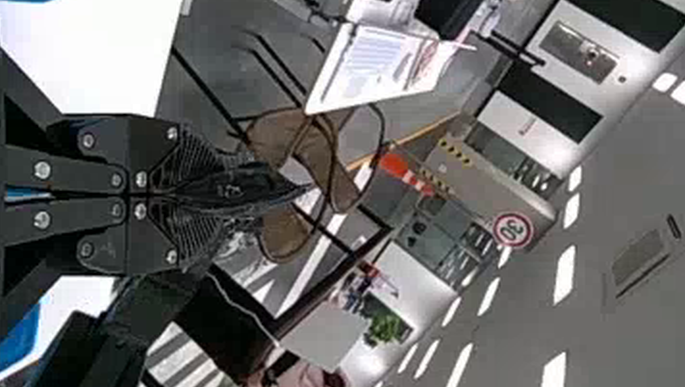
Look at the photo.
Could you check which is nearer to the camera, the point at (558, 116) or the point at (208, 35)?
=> point at (208, 35)
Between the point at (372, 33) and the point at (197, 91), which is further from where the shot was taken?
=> point at (197, 91)
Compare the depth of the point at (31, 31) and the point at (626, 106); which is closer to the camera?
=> point at (31, 31)
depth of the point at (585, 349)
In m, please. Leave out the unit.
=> 3.36
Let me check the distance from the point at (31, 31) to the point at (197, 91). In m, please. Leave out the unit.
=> 1.50
